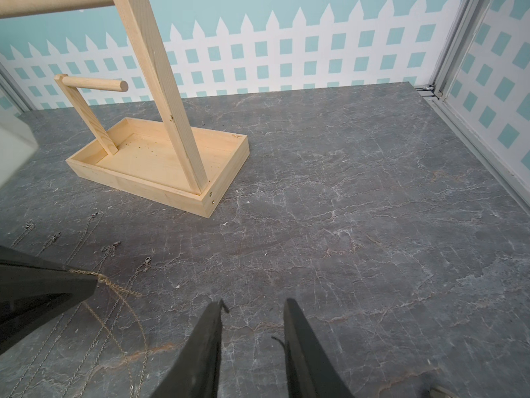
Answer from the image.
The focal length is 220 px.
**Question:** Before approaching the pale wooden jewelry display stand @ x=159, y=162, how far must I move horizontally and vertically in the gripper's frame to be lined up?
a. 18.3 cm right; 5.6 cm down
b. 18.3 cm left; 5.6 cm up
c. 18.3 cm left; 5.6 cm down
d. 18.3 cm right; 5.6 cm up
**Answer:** c

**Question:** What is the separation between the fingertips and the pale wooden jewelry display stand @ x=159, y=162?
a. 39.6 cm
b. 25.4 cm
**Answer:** a

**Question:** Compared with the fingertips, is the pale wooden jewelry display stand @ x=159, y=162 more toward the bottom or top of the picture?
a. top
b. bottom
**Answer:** a

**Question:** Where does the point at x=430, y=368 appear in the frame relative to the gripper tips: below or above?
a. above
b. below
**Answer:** b

